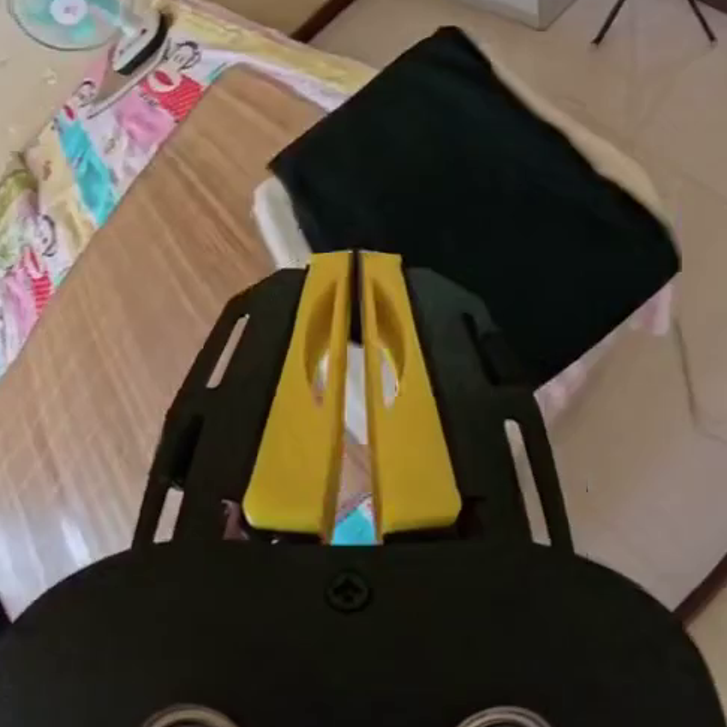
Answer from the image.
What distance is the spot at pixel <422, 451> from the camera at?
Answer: About 2.9 inches.
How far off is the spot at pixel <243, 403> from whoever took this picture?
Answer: About 3.1 inches.
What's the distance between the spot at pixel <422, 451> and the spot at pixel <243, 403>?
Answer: About 1.4 inches.
